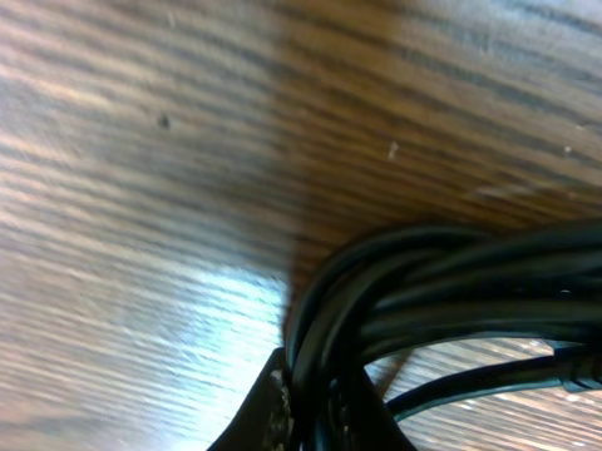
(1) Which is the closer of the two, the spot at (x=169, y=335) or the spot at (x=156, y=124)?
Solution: spot at (x=156, y=124)
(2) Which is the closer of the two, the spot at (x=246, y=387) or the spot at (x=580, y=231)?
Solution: spot at (x=580, y=231)
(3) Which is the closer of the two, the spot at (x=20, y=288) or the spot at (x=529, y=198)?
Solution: spot at (x=529, y=198)
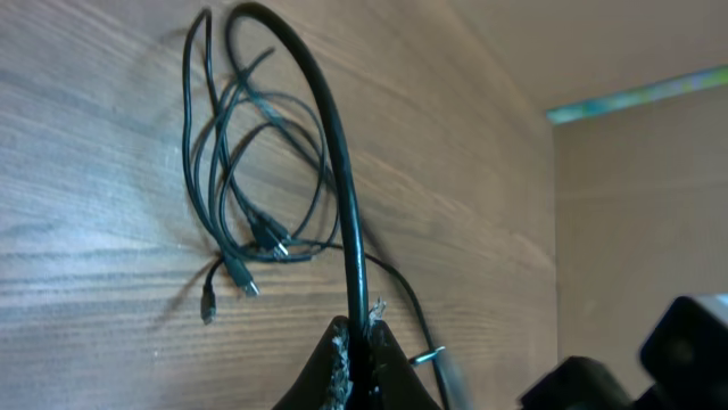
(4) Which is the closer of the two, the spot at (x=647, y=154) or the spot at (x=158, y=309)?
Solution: spot at (x=158, y=309)
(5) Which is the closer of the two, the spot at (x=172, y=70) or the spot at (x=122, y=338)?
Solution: spot at (x=122, y=338)
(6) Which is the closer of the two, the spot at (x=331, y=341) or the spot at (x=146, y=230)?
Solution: spot at (x=331, y=341)
